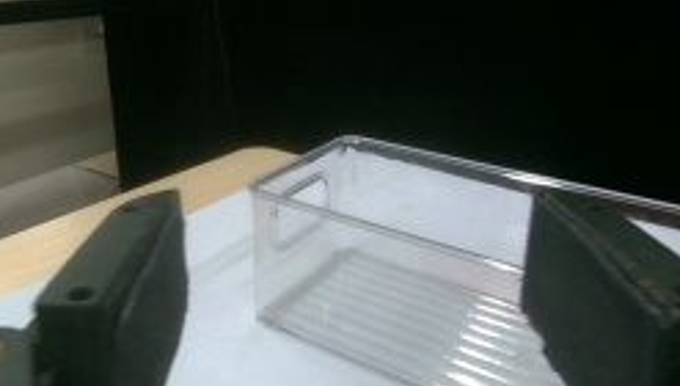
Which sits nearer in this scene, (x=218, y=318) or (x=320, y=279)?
(x=320, y=279)

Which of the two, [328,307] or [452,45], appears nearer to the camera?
[328,307]

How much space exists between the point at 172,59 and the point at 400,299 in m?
1.232

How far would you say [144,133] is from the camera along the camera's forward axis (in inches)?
54.29

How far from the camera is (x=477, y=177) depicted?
31.7 centimetres

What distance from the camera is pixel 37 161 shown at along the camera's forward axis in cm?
152.6

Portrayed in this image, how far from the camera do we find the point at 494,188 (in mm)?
314

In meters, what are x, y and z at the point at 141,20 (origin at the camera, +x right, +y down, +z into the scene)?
(-0.430, -0.373, 1.268)

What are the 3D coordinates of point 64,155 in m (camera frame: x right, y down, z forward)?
(-0.761, -0.103, 1.599)

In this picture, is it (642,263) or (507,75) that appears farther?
(507,75)

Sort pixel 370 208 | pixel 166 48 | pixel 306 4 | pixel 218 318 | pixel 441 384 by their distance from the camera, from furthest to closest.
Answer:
pixel 166 48 > pixel 306 4 > pixel 370 208 > pixel 218 318 > pixel 441 384

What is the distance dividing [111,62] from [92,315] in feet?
4.280

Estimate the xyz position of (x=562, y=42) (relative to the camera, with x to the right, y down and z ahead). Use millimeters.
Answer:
(326, -221, 903)

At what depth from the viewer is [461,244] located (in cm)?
33.6

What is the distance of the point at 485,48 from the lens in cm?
98.7

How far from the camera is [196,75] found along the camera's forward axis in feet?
4.684

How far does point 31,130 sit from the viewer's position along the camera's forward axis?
1493mm

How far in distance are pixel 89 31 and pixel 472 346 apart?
1586 millimetres

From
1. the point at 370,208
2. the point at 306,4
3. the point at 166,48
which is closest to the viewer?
the point at 370,208

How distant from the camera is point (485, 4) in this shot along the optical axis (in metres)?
0.963

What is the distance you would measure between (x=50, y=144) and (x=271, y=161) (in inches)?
47.68
